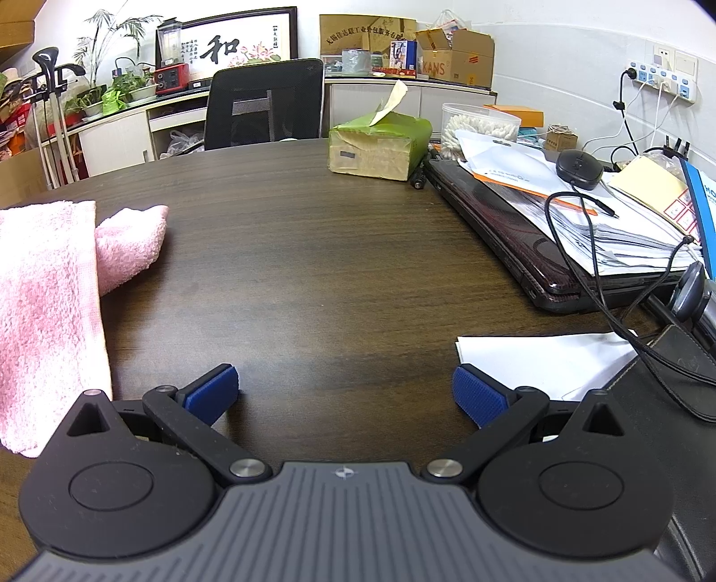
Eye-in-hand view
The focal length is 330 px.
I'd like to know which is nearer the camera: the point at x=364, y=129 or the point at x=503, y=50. point at x=364, y=129
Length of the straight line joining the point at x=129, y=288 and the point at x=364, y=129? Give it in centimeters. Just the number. 28.1
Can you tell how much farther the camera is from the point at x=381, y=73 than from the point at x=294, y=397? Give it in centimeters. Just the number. 115.5
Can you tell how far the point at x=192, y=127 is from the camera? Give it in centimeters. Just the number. 134.3
